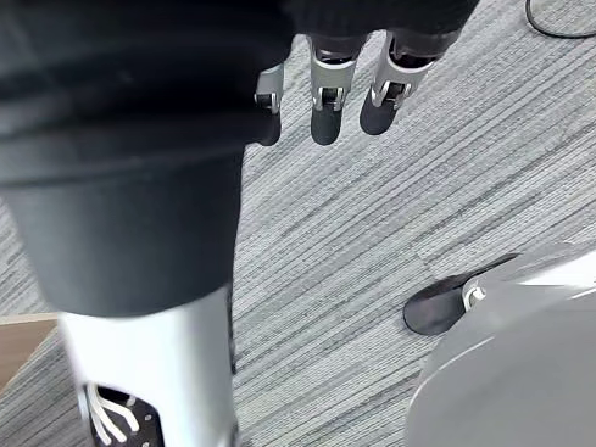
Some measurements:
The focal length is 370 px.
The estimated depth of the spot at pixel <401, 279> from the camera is 594 mm.
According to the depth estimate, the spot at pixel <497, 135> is 571 mm from the camera.
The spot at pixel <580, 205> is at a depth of 538 mm.
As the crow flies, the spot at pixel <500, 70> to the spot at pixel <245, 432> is 721 mm.
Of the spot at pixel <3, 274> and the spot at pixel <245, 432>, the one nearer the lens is the spot at pixel <245, 432>.
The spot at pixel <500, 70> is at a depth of 576 mm.
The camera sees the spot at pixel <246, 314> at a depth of 660 mm.
